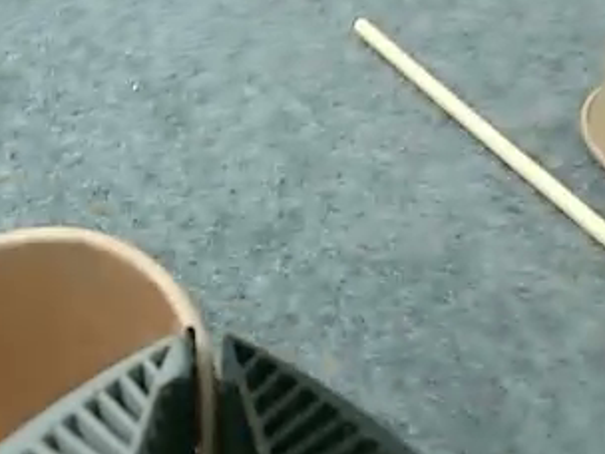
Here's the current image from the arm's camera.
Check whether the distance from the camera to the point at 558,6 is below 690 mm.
Yes.
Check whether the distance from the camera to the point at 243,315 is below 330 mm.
Yes.
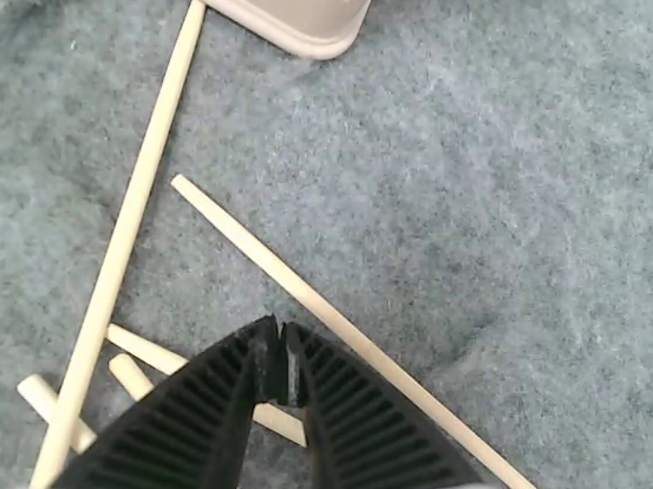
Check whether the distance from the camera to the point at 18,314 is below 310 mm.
Yes.
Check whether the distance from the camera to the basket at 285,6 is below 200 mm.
Yes.
